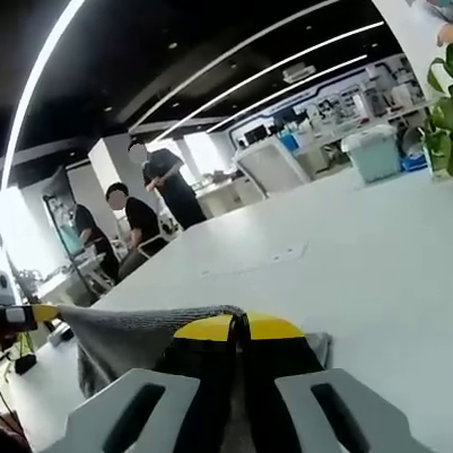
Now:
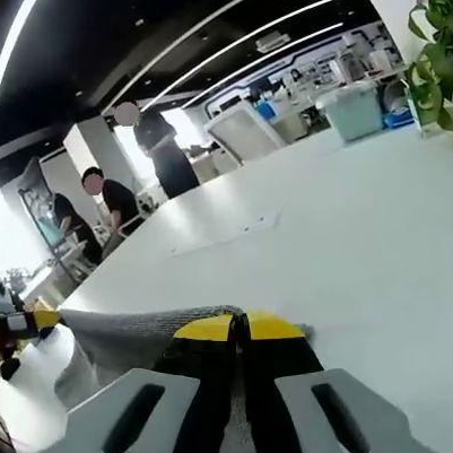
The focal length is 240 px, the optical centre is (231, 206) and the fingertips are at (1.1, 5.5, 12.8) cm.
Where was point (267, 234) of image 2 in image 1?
[293, 263]
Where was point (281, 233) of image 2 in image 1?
[307, 262]
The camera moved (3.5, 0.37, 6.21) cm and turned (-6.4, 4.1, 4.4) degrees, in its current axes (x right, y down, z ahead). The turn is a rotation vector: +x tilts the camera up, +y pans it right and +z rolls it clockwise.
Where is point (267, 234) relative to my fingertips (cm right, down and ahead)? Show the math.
In image 1: (293, 263)
Lens distortion: too large to triangulate
Estimated depth ≈ 39.3 cm
Right of the camera = (x − centre x) × depth / focal length = (267 − 231) × 39.3 / 240 = 5.9 cm
Down from the camera = (y − centre y) × depth / focal length = (234 − 206) × 39.3 / 240 = 4.6 cm
From the fingertips = (right, down, depth) − fingertips = (5.9, 4.6, 39.3) − (1.1, 5.5, 12.8) = (4.8, -0.9, 26.5) cm
If I closed now, would that point be between the fingertips? no
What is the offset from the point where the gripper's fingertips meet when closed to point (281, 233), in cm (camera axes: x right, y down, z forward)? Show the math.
In image 1: (307, 262)
Lens distortion: small
Without the rotation = (307, 262) rotated by (6.4, -4.1, -4.4) degrees = (290, 228)
Shift in x = 290 − 281 = 9 px, too small to triangulate
Estimated depth ≈ 37.1 cm
Right of the camera ≈ 7.9 cm
Down from the camera ≈ 4.3 cm
From the fingertips = (right, down, depth) − fingertips = (7.9, 4.3, 37.1) − (1.1, 5.5, 12.8) = (6.8, -1.2, 24.3) cm
If I closed now, would that point be between the fingertips? no
